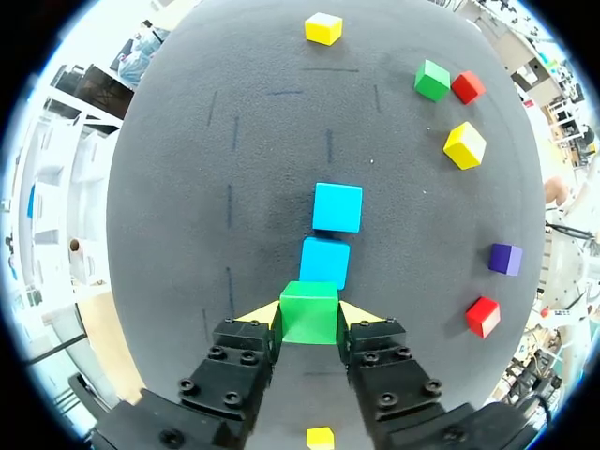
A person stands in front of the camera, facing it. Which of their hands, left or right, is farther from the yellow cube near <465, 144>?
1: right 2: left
1
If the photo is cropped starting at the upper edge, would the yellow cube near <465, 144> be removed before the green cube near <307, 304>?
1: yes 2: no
1
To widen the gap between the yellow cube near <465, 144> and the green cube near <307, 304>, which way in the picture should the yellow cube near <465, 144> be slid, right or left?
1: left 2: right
2
